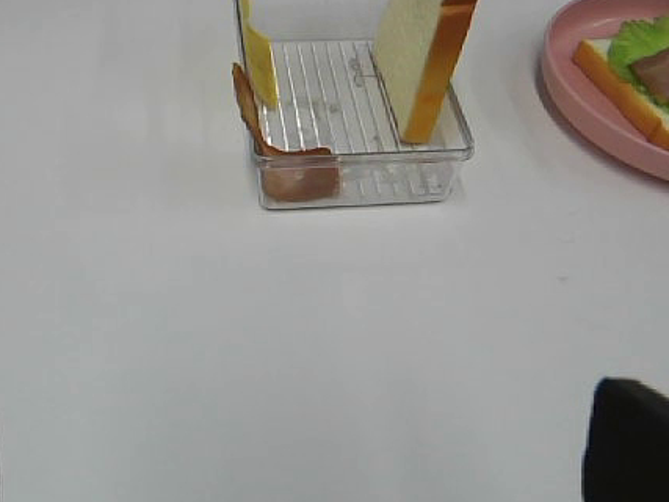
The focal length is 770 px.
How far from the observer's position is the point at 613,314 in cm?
45.7

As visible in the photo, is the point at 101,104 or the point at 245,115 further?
the point at 101,104

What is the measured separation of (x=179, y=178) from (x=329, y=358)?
6.30 inches

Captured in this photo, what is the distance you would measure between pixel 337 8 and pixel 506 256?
0.235 meters

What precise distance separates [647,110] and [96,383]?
1.321ft

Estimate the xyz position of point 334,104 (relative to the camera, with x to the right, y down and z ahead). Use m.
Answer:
(0.000, -0.105, 0.550)

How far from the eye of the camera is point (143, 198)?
475 mm

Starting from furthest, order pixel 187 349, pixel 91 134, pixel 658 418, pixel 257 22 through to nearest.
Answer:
pixel 257 22
pixel 91 134
pixel 187 349
pixel 658 418

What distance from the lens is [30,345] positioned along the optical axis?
0.401 metres

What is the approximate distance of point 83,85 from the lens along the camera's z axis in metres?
0.537

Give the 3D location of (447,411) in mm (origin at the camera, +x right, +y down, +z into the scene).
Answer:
(58, 82, 404)

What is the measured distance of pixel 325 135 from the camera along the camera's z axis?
1.735ft

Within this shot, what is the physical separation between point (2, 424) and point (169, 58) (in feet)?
0.985

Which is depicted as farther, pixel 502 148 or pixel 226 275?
pixel 502 148

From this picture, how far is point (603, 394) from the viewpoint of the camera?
118 mm

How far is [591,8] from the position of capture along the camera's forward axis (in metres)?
0.618

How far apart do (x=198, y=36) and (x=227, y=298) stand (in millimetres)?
247

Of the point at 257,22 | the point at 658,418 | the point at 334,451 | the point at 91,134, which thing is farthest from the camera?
the point at 257,22

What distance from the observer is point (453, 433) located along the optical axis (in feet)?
1.302

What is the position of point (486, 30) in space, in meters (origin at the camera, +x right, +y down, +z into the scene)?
(0.121, -0.177, 0.626)

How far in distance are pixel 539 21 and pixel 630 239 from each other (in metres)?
0.232

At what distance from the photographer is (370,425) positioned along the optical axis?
1.293 feet

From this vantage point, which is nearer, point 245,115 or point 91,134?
point 245,115
